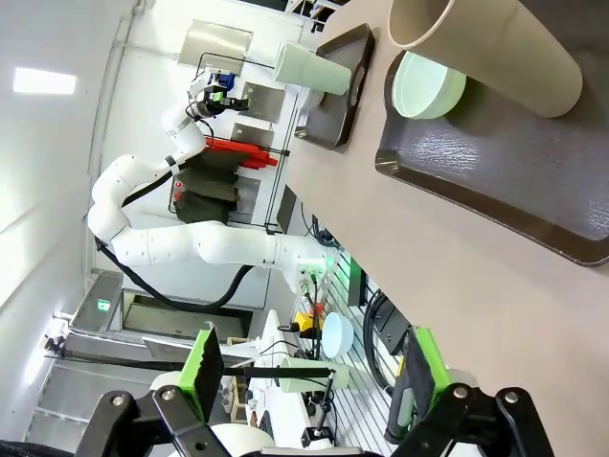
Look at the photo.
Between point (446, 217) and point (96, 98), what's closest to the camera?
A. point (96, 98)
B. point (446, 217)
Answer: B
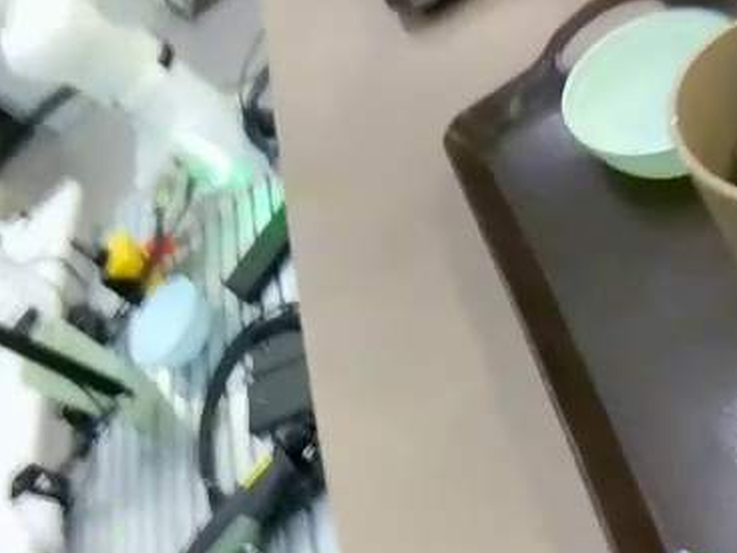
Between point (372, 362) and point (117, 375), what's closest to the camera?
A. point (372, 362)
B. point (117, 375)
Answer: A
